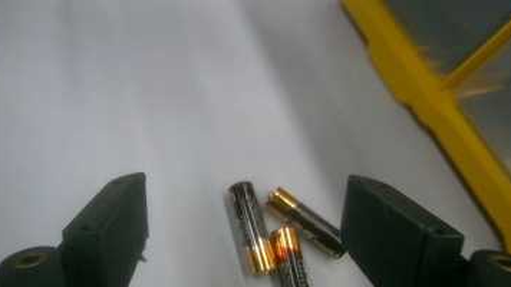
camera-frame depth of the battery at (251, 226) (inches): 6.3
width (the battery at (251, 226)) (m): 0.013
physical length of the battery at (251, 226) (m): 0.049
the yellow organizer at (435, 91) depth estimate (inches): 8.2
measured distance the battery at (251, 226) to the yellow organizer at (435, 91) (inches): 6.3
